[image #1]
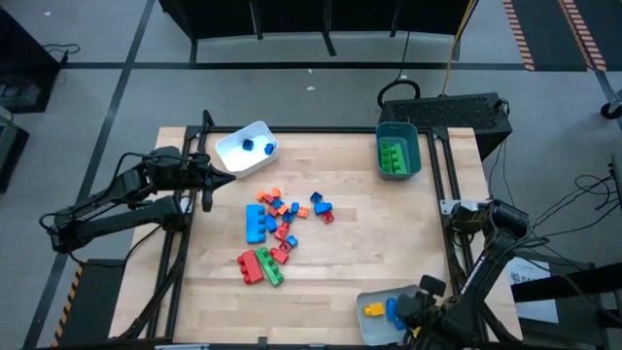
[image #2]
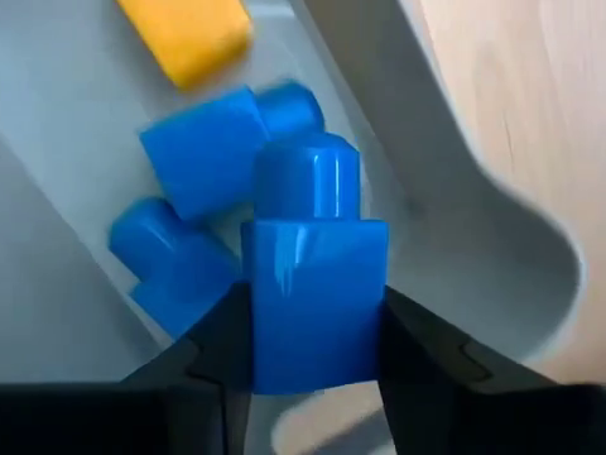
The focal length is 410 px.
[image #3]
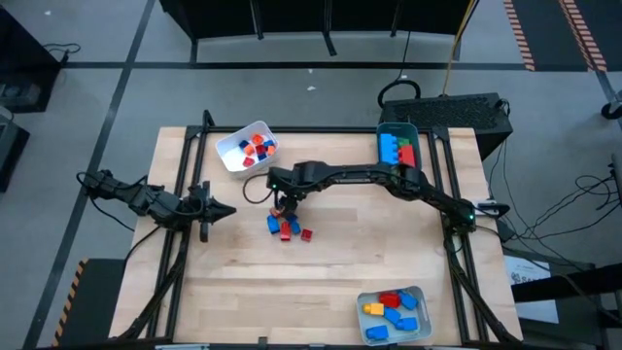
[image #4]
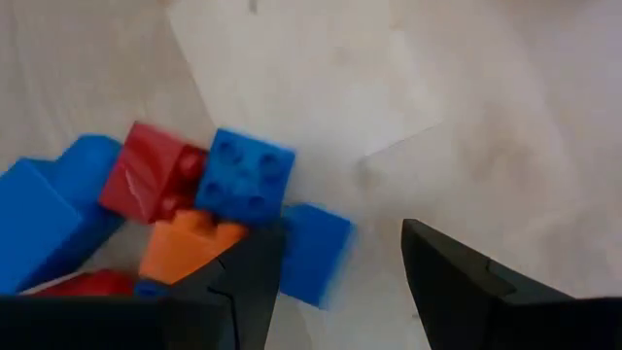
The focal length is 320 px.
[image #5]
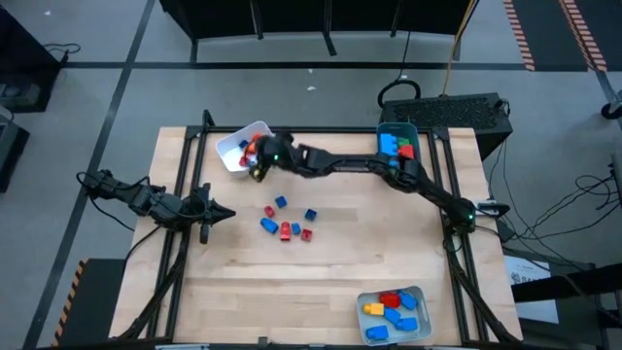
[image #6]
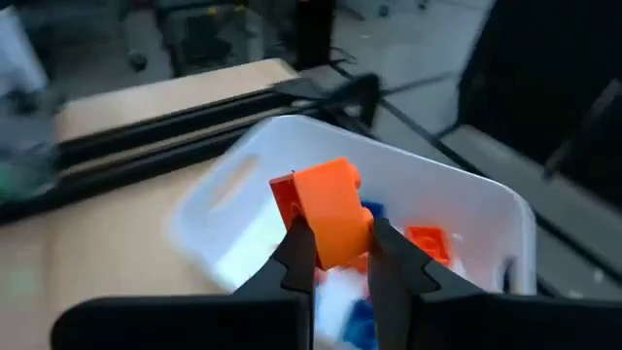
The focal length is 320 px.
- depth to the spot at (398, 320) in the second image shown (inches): 3
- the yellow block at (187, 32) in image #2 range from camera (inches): 5
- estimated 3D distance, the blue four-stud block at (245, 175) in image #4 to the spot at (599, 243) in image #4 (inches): 6
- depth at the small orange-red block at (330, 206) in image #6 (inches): 4
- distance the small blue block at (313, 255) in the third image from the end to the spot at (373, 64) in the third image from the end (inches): 3
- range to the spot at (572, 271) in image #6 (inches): 48
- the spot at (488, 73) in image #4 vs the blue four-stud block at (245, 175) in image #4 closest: blue four-stud block at (245, 175) in image #4
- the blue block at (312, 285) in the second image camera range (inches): 4
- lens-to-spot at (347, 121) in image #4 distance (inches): 6
